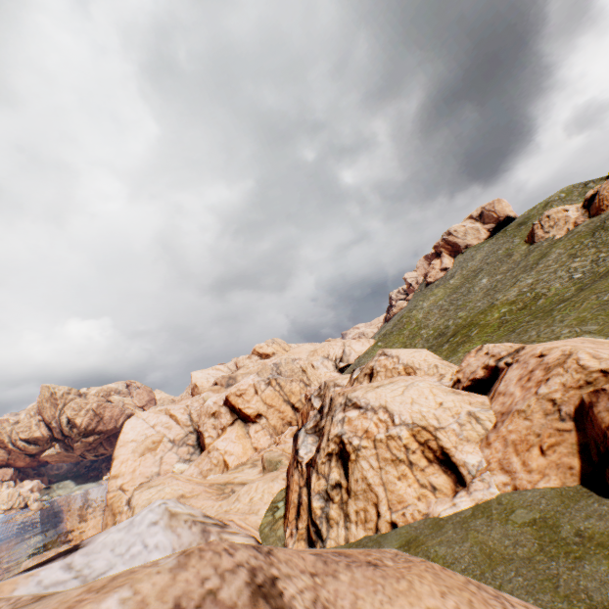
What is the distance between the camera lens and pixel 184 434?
71187 millimetres

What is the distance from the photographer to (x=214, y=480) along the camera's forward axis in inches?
1350

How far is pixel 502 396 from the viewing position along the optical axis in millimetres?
14938

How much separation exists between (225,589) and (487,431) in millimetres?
12933

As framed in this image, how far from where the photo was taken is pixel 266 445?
6070 cm

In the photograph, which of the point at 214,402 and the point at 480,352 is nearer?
the point at 480,352

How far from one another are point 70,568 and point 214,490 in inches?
1104

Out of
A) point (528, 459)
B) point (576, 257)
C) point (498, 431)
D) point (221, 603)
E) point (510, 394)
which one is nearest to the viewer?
point (221, 603)

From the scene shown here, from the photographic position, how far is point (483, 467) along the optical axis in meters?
12.5

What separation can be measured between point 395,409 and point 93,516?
88.2 meters

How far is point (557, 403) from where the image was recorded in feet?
36.9

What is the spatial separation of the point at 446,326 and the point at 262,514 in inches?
2116

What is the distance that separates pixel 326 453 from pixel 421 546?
6965mm

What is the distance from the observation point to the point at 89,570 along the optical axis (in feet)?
20.3

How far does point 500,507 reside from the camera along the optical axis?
10.6 metres

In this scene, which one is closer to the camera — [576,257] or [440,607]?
[440,607]

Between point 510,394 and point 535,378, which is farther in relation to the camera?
point 510,394

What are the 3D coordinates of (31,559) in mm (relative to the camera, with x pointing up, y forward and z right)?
(-35940, 44143, -38347)

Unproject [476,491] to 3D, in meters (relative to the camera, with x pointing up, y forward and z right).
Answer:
(-7.06, 11.94, 6.48)

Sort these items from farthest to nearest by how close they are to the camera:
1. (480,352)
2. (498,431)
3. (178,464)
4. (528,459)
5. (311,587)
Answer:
(178,464), (480,352), (498,431), (528,459), (311,587)

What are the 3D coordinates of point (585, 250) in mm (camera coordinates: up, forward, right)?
(7937, 46550, 41609)

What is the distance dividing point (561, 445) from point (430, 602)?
27.7ft

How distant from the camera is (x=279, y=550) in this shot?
5605 mm
